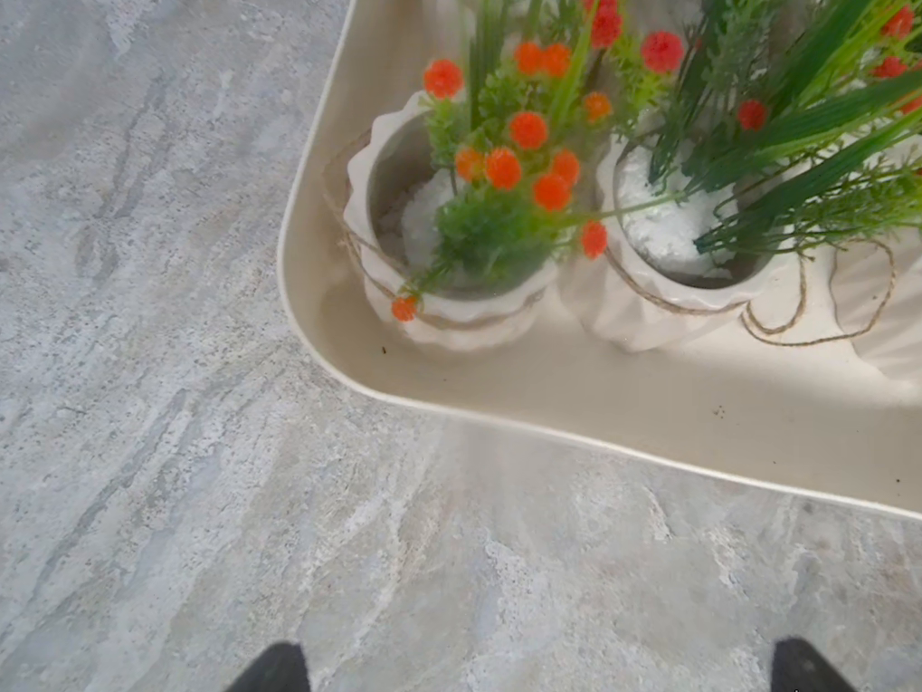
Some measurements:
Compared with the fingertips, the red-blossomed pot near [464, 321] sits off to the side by 2.7 cm left.
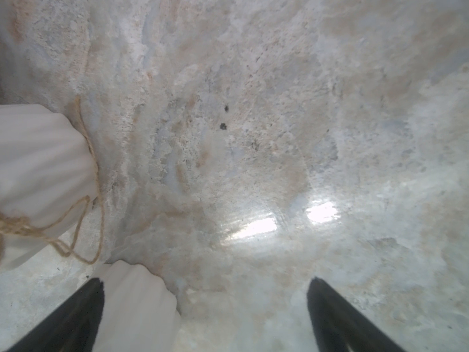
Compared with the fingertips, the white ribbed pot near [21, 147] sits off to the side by 9.9 cm left.
